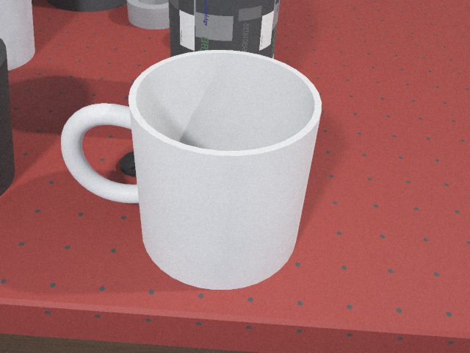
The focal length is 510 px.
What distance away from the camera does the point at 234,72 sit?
261mm

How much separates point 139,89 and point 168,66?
0.02 meters

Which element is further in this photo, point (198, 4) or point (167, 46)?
point (167, 46)

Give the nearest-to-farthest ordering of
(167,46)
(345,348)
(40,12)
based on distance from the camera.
(345,348), (167,46), (40,12)

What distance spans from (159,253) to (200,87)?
87 millimetres

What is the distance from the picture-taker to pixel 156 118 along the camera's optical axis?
0.841 feet

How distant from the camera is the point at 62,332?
252mm

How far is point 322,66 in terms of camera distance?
422 mm

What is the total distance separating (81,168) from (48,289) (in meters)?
0.06

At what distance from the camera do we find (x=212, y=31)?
0.928ft

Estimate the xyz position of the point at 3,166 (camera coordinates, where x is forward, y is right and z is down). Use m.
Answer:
(0.280, -0.128, -0.005)

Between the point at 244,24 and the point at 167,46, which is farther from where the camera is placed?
the point at 167,46

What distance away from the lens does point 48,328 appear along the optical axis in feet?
0.82

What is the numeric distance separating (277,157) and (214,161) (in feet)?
0.08

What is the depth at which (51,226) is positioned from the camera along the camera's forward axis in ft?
0.90

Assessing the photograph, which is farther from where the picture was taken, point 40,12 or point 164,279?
point 40,12

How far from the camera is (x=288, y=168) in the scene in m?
0.21

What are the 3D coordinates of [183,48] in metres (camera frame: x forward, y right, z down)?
(0.299, -0.030, -0.075)

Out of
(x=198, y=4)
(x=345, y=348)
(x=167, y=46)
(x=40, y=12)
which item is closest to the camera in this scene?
(x=345, y=348)

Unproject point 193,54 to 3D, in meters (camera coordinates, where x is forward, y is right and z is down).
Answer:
(0.251, -0.020, -0.060)

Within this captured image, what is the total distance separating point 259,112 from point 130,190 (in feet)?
0.26

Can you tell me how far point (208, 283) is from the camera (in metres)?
0.25

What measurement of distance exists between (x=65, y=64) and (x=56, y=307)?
0.23 metres
